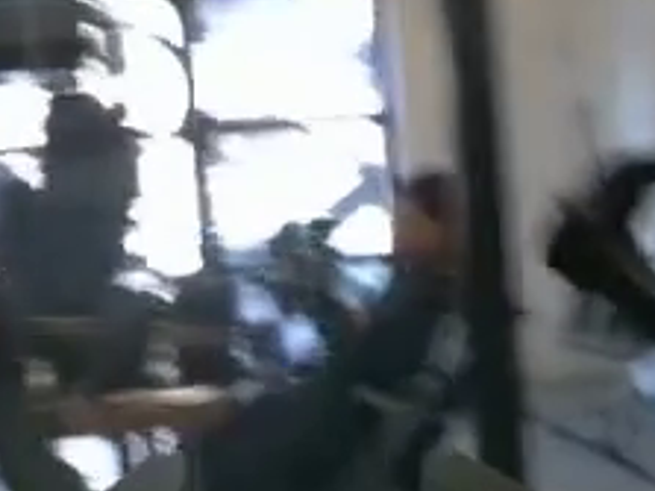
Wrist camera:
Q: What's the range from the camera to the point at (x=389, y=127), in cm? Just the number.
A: 435.3
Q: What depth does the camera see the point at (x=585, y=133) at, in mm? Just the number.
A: 4013
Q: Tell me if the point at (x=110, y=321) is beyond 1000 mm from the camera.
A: no
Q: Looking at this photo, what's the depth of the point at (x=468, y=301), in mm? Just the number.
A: 746
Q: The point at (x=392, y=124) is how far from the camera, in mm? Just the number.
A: 4351
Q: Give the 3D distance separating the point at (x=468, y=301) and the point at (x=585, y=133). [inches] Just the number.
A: 134.9
